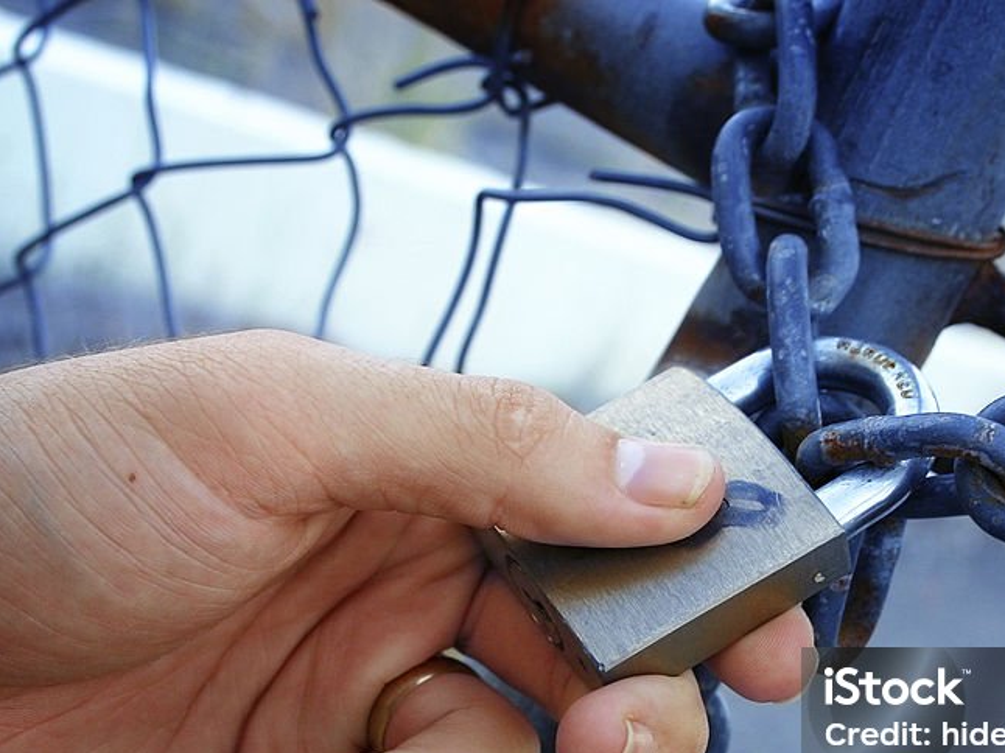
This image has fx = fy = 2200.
Input: Find the distance between the padlock at (736, 539) and the camera.
a: 7.5 centimetres
b: 15.5 centimetres
c: 32.0 centimetres
d: 3.6 centimetres
Output: c
Input: Can you tell how far the padlock shackle is from the camera?
a: 32.8 centimetres
b: 18.6 centimetres
Output: a
Input: Tell me the distance between the surface at (924, 61) and the padlock shackle at (857, 380).
a: 2.4 centimetres
b: 4.8 centimetres
Output: b
Input: Find the depth of the surface at (924, 61).
a: 47.7 centimetres
b: 32.7 centimetres
c: 101.5 centimetres
d: 69.6 centimetres
Output: b
